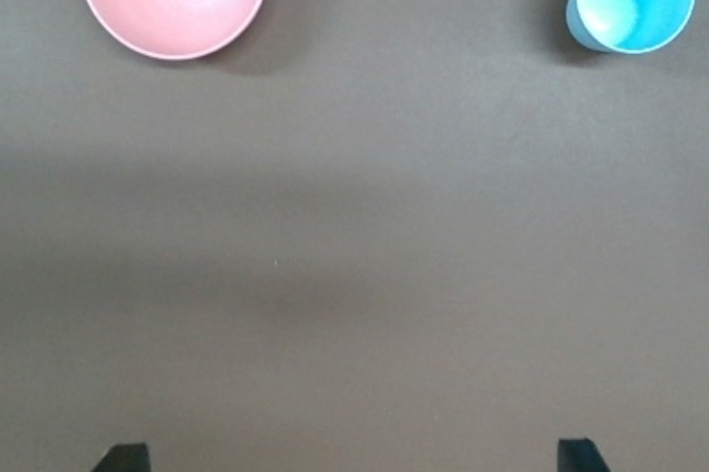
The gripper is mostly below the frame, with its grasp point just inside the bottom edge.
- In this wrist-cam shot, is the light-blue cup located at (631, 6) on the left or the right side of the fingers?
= right
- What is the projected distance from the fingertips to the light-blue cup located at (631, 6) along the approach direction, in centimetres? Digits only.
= 37.0
